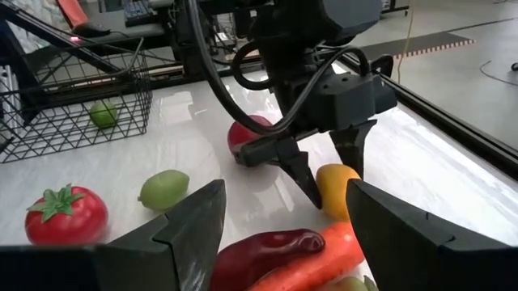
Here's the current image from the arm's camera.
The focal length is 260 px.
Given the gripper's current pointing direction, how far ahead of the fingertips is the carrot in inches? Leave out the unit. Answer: 3
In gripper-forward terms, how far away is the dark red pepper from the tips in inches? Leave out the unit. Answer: 3
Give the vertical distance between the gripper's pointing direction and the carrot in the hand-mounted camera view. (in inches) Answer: down 5
